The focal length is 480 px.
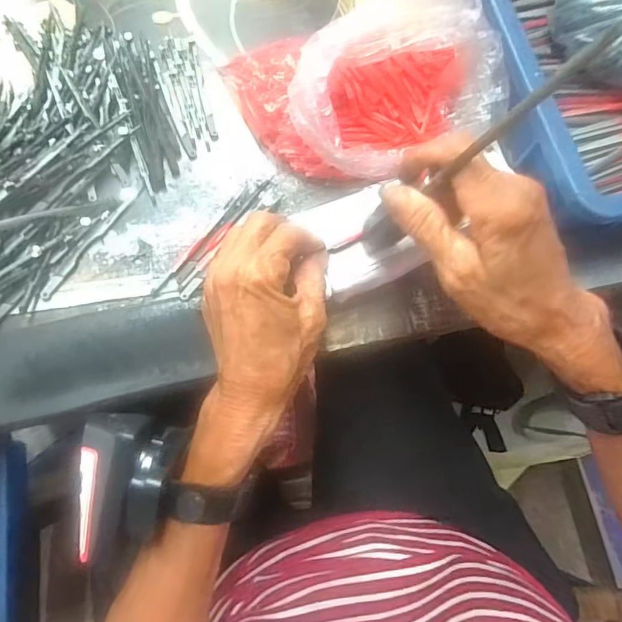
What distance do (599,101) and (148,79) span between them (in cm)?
33.7

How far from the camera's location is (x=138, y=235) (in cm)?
35.0

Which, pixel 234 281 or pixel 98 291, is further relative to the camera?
pixel 98 291

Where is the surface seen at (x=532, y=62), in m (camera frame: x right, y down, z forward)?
(0.151, -0.171, 0.324)

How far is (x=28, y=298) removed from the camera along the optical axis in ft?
1.063

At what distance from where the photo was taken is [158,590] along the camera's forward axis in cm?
24.9

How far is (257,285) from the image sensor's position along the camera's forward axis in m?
0.241

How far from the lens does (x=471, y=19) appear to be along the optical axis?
0.313 meters

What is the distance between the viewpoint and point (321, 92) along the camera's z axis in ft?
1.004

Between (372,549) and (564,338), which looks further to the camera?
(372,549)

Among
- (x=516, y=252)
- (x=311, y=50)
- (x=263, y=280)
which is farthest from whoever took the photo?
(x=311, y=50)

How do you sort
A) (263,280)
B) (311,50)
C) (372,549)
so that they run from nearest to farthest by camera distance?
(263,280) < (311,50) < (372,549)

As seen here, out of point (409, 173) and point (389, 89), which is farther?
point (389, 89)

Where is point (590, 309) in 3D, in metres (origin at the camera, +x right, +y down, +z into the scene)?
(0.138, -0.002, 0.245)

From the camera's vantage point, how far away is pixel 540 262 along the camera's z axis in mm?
218

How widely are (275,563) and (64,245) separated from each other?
0.893 feet

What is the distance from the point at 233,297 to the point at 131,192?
0.548ft

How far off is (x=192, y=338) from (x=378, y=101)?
23.3 centimetres

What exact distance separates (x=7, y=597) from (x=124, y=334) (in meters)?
0.241

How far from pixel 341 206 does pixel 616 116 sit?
206mm

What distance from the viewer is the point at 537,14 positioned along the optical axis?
13.90 inches

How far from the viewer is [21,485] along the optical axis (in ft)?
1.321

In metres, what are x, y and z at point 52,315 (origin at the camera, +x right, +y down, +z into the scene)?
(-0.184, 0.002, 0.332)
